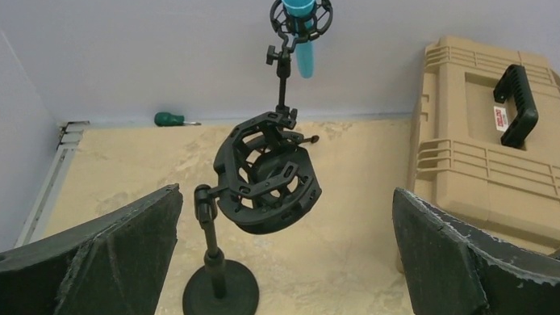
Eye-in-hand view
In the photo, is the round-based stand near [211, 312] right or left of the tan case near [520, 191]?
Left
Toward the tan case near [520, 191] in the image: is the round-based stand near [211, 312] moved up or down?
Up
